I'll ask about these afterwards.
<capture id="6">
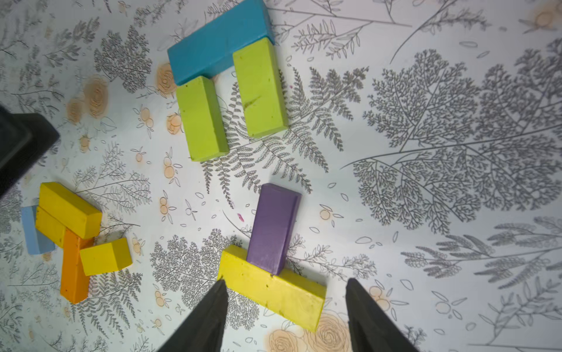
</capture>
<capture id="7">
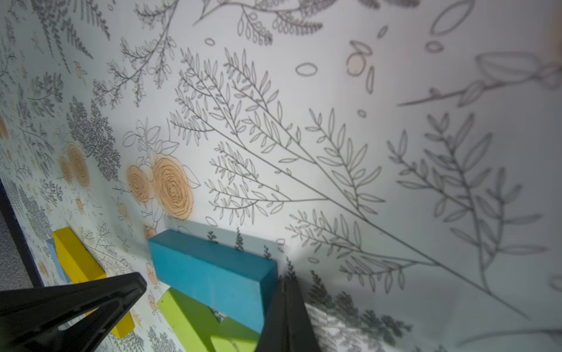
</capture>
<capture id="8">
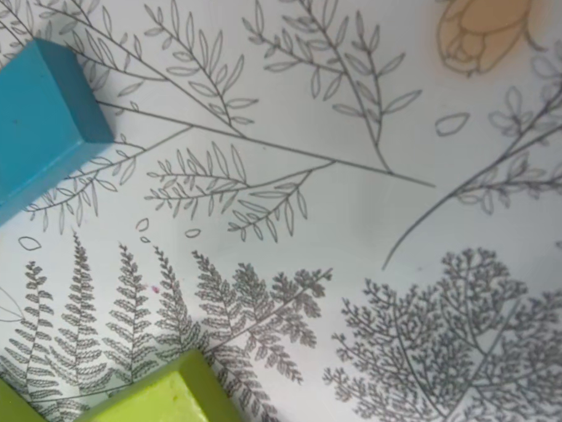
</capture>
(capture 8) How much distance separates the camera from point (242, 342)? Around 12.2 centimeters.
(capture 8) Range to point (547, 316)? Around 10.6 centimeters.
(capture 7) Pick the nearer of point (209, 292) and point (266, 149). Point (266, 149).
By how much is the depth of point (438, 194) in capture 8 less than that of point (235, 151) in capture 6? 6.3 centimeters.
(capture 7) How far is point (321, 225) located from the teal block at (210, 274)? Around 6.4 centimeters.
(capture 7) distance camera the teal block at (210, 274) Around 10.1 centimeters.
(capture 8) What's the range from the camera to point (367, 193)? Around 11.0 centimeters.
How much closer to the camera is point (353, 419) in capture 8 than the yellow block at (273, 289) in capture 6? 3.6 centimeters.
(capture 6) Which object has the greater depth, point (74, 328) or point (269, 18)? Point (74, 328).
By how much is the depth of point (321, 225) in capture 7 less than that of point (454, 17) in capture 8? 2.2 centimeters.
